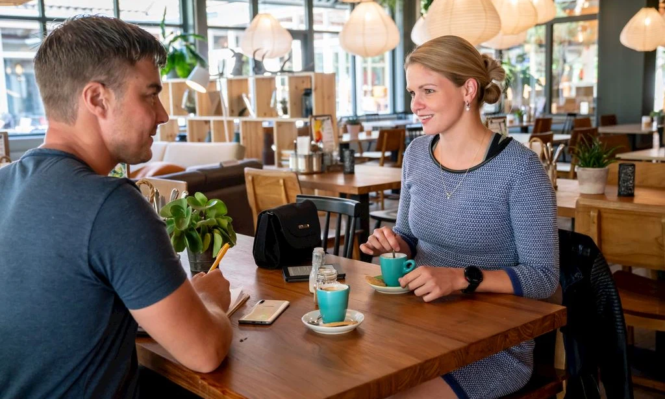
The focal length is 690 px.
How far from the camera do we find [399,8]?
41.7 feet

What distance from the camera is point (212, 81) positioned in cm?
804

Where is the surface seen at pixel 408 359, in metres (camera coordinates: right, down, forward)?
(0.14, 0.30, 1.29)

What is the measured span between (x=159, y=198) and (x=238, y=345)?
912 millimetres

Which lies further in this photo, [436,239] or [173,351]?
[436,239]

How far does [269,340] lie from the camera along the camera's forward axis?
4.67 ft

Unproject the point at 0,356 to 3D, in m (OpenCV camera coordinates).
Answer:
(-0.57, 0.27, 1.18)

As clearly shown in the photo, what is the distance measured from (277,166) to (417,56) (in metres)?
4.63

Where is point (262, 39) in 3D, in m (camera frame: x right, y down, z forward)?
(-0.76, -1.75, 7.53)

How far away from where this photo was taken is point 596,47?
37.9ft

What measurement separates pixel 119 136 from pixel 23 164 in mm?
169

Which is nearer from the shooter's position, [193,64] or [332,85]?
[332,85]

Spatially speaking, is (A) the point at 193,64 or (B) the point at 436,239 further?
(A) the point at 193,64

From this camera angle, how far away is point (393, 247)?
203 cm

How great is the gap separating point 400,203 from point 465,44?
573 mm

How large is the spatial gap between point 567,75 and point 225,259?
10992 mm

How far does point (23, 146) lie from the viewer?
9.12m

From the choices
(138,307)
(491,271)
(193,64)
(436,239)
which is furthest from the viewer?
(193,64)

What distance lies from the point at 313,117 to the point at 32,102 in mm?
6218

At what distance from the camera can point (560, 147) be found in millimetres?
4012

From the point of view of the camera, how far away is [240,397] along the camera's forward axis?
1157 millimetres

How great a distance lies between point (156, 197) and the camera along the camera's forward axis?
218 centimetres

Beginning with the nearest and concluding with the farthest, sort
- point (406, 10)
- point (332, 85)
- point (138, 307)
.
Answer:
point (138, 307) → point (332, 85) → point (406, 10)
